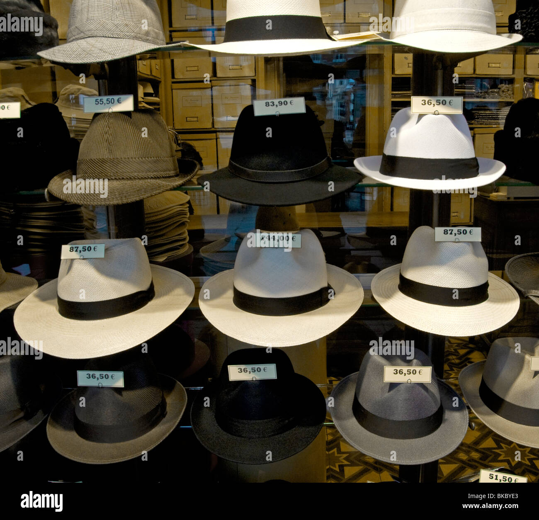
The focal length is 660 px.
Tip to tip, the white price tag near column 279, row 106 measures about 9.2 cm.
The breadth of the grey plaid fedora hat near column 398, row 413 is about 26.6 cm.
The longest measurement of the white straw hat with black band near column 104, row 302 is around 33.2 cm.
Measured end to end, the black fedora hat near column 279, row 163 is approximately 27.6 cm.
